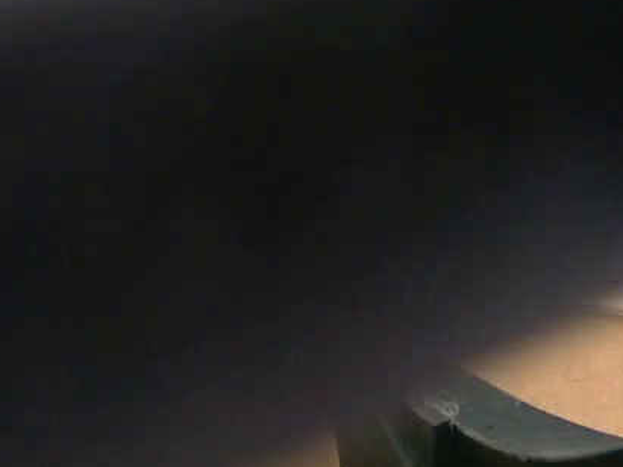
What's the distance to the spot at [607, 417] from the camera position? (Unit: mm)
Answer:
182 mm
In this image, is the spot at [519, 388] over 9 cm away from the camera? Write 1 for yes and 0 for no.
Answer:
1
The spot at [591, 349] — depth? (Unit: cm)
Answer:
18.5 cm
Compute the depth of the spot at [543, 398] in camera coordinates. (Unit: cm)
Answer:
17.9 cm
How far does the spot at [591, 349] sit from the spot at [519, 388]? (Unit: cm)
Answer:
2.4 cm
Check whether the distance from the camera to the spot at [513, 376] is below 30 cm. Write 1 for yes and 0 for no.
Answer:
1
